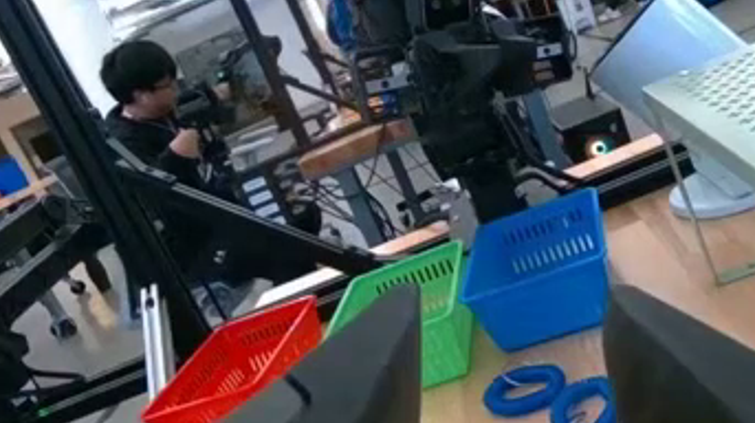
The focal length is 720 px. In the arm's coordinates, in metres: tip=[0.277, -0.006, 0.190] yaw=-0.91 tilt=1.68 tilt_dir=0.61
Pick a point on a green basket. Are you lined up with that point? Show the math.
Green basket: at (450, 316)
Spot straight below the gripper: below the image
Offset right in the image ≈ -0.076 m
Offset up in the image ≈ 0.377 m
Image right, in the arm's axes = (cos(yaw), sin(yaw)) = (cos(-0.91), sin(-0.91)) = (0.614, -0.790)
Image up, in the arm's axes = (-sin(yaw), cos(yaw)) = (0.790, 0.614)
Move = offset right × image right + offset up × image up = -0.076 × (0.614, -0.790) + 0.377 × (0.790, 0.614) = (0.251, 0.292) m
New position = tip + move = (0.277, -0.006) + (0.251, 0.292) = (0.528, 0.286) m
Length of the move = √(0.251² + 0.292²) = 0.385 m
Lined up (within 0.02 m)? 0.385 ≥ 0.02, so no
